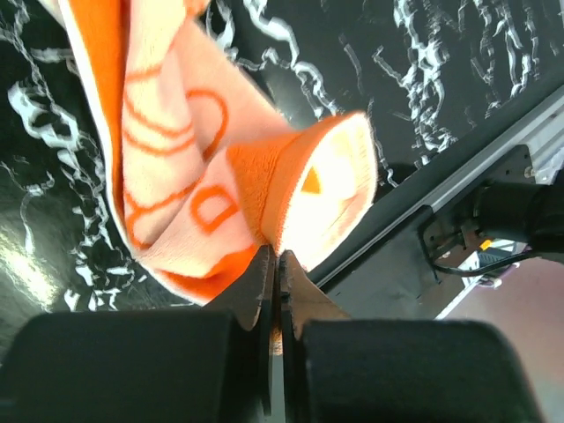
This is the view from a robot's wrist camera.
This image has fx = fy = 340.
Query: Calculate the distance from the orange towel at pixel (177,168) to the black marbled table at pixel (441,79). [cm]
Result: Best guess: 29.1 cm.
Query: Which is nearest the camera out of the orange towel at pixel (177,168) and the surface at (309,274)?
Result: It looks like the orange towel at pixel (177,168) is nearer.
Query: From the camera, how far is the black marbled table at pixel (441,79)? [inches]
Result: It's roughly 13.8 in from the lens.
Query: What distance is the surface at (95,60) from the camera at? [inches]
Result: The camera is 6.8 in from the surface at (95,60).
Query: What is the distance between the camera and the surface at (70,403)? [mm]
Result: Looks like 29 mm.
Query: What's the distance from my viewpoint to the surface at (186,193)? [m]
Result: Roughly 0.211 m.
